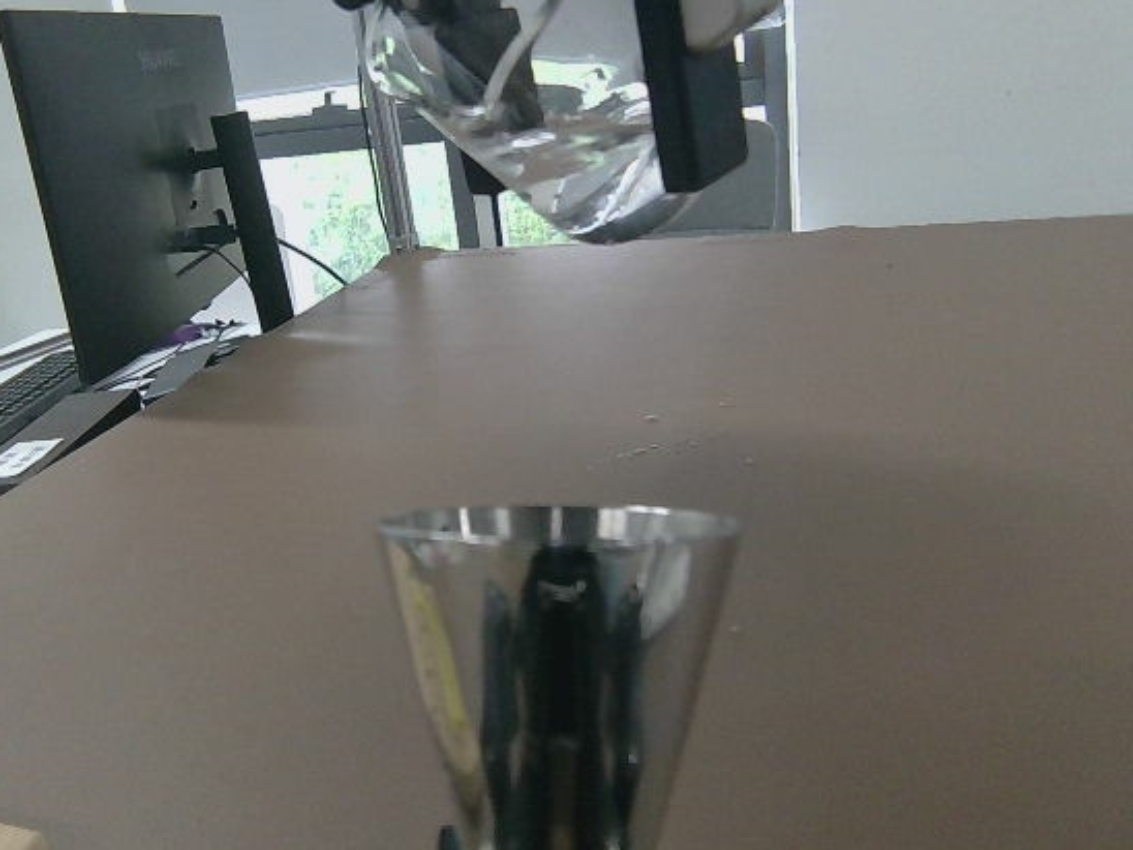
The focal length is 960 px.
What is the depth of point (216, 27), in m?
1.24
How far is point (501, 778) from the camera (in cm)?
11.7
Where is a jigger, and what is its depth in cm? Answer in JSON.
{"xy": [555, 669], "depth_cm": 13.3}
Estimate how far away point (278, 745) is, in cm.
41.5
